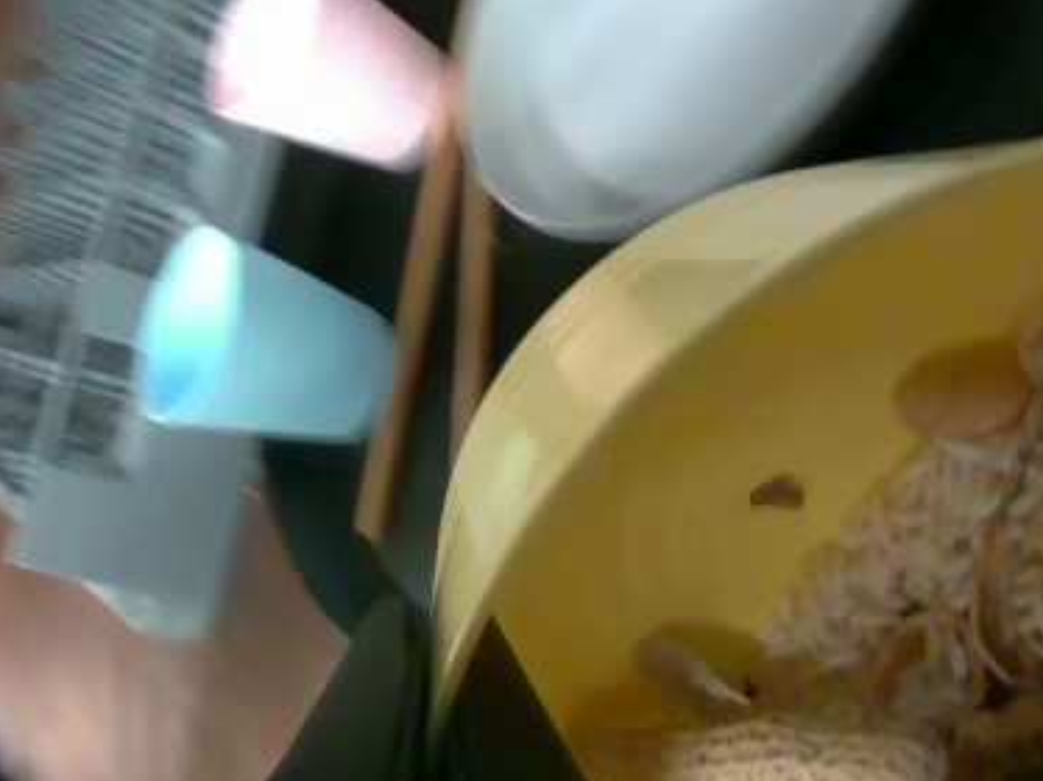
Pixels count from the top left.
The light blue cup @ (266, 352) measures 66 mm across.
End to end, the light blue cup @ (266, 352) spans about 105 mm.
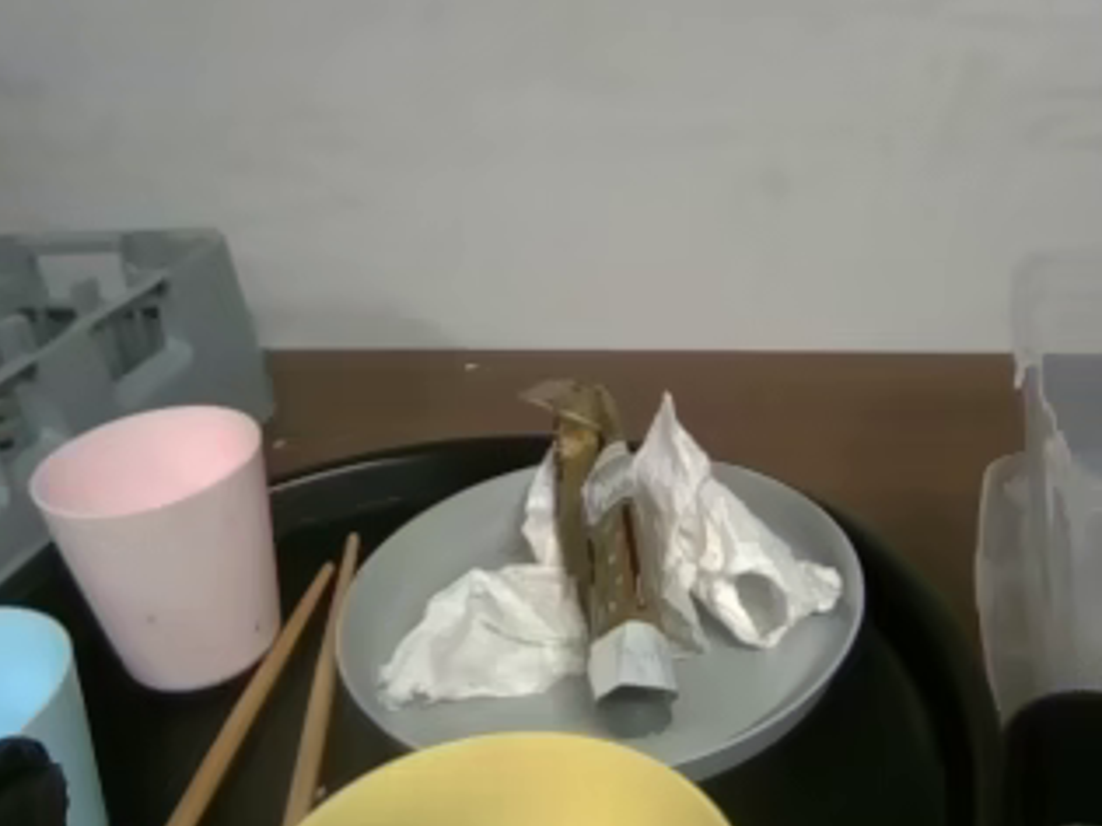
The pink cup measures 64 mm across.
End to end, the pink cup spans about 102 mm.
